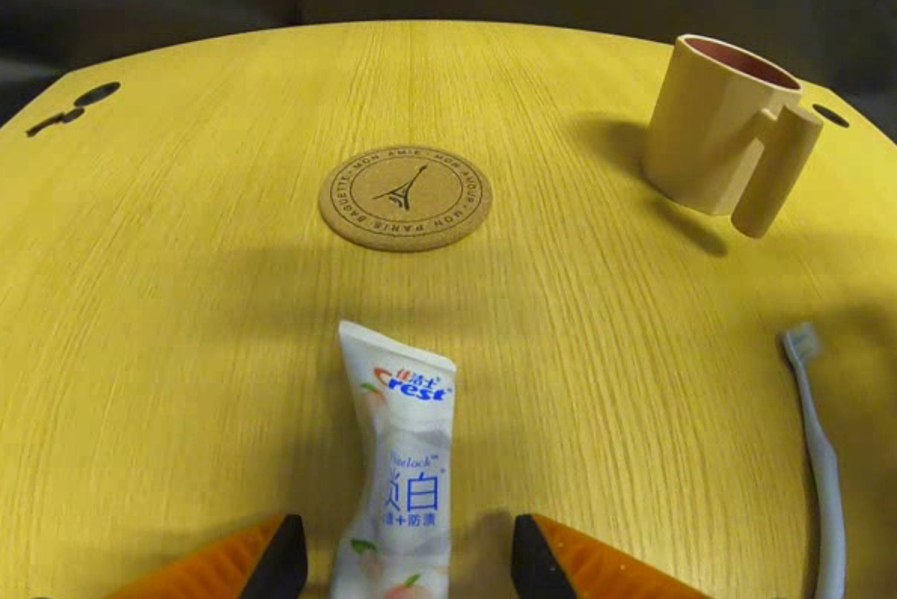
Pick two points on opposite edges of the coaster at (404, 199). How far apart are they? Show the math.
True size ≈ 8.8 cm
Edges: (320, 198), (489, 198)
Size in pixels = 489 - 320 = 169 px
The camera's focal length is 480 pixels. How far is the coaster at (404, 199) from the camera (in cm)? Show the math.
Distance = focal length * true size / size in pixels = 480 * 8.8 / 169 = 25.0 cm
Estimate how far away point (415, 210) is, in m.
0.236
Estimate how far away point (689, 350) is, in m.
0.185
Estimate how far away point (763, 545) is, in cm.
12.6
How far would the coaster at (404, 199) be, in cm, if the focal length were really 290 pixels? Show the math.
Distance = focal length * true size / size in pixels = 290 * 8.8 / 169 = 15.1 cm
